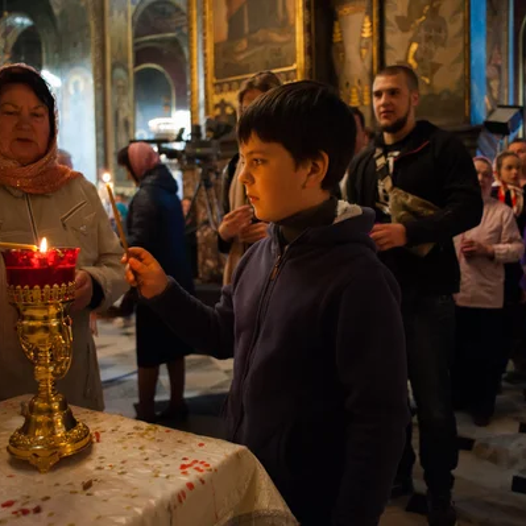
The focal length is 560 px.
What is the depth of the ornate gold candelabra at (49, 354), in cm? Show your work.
Edges: (43, 250), (47, 470)
Real size ~ 38.0 cm
Size in pixels = sqrt((47 - 43)**2 + (470 - 250)**2) = 220 px
Distance from the camera = focal length * real size / size in pixels = 560 * 38.0 / 220 = 96.7 cm
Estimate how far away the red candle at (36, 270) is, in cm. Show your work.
Edges: (4, 265), (77, 261)
Real size ~ 12.5 cm
Size in pixels = sqrt((77 - 4)**2 + (265 - 261)**2) = 73 px
Distance from the camera = focal length * real size / size in pixels = 560 * 12.5 / 73 = 95.9 cm
